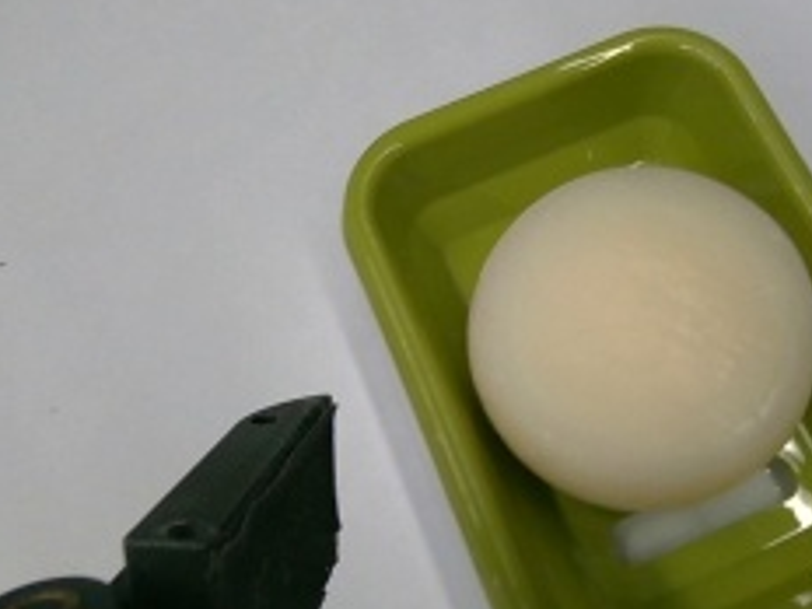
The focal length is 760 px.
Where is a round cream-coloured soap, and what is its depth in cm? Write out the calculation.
Location: (645, 334)
Endpoints: (492, 421), (810, 284)
Apparent size = √((810 − 492)² + (421 − 284)²) = 346 px
True size ≈ 6.4 cm
Distance from the camera = focal length × true size ÷ apparent size = 760 × 6.4 ÷ 346 = 14.1 cm
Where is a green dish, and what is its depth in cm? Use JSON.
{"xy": [432, 194], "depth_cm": 17.7}
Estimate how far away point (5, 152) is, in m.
0.21
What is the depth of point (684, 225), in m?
0.14
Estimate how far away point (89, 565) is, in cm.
17.9
